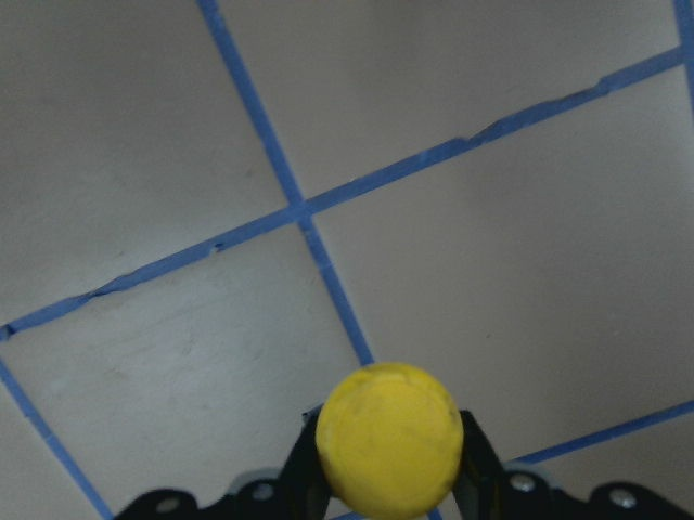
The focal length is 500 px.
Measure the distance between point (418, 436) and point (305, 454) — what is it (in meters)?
0.03

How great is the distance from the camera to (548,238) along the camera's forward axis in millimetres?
318

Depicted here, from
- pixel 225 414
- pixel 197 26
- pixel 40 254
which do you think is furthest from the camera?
pixel 225 414

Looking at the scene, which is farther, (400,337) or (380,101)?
(400,337)

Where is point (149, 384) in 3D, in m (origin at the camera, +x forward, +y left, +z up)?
(0.355, 0.141, -0.087)

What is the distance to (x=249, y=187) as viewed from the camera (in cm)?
30.7

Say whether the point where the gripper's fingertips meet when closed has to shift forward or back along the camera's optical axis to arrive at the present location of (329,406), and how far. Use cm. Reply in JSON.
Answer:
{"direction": "back", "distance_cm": 2.5}

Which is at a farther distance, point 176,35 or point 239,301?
point 239,301

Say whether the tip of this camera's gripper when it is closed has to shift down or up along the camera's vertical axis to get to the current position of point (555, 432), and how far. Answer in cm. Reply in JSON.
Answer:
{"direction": "down", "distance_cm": 6.9}

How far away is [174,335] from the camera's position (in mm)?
342

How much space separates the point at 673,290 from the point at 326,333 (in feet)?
0.76

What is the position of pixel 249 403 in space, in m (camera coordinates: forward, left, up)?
(0.360, 0.071, -0.102)

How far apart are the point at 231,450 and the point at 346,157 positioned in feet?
0.76

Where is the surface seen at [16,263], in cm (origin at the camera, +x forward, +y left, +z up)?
(32.4, 21.4, -0.2)

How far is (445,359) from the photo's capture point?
0.35 m

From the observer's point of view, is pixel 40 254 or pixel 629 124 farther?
pixel 40 254

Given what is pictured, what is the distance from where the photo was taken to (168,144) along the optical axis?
0.30 m

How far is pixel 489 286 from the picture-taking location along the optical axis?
329 millimetres

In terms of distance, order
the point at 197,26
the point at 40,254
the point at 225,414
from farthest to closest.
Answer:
the point at 225,414
the point at 40,254
the point at 197,26

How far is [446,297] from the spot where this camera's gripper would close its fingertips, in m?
0.18

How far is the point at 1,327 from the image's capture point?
33.9 cm

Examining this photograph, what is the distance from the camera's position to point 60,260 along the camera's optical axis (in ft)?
1.06

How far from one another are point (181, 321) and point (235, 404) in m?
0.07

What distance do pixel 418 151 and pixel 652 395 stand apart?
9.63 inches

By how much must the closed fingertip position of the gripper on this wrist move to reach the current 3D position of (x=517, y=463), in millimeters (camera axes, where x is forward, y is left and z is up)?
(216, -114, -94)

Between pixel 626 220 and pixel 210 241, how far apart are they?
26.0 centimetres

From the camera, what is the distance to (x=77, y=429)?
0.37m
